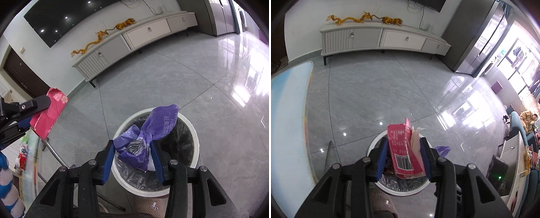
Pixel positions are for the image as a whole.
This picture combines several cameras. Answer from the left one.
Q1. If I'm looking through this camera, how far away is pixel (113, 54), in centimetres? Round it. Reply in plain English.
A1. From the lens, pixel (113, 54) is about 97 cm away.

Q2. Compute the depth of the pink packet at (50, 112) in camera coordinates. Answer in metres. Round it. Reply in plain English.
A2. The pink packet at (50, 112) sits 0.10 m from the camera.

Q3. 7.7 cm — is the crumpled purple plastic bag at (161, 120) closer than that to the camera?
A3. No.

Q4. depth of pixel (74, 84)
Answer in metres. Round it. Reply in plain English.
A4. Pixel (74, 84) is at a depth of 1.33 m.

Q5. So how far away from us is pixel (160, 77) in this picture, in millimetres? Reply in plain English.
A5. The distance between the lens and pixel (160, 77) is 760 mm.

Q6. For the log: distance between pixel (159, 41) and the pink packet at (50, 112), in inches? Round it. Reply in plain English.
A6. A straight line from pixel (159, 41) to the pink packet at (50, 112) would be 62 in long.

